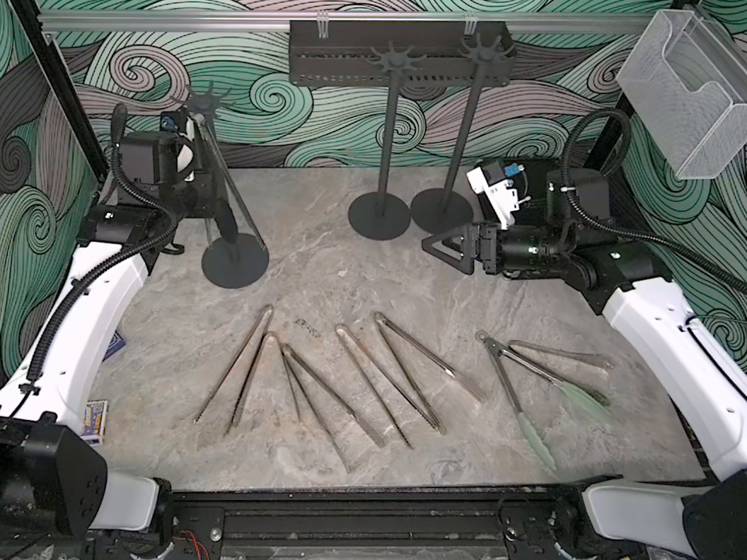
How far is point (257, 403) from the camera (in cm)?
88.1
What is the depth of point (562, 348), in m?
0.945
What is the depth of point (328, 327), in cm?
97.3
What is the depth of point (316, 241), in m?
1.108
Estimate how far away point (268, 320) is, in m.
0.975
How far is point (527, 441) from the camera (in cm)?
83.8
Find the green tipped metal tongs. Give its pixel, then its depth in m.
(583, 402), 0.864 m
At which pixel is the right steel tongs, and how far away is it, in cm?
(345, 348), 94.2 cm
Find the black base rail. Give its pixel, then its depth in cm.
(502, 527), 75.1 cm
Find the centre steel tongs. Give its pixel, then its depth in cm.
(310, 389), 89.6 cm
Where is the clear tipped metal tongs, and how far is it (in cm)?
(552, 352), 93.9 cm
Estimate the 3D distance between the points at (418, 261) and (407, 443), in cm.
36.7
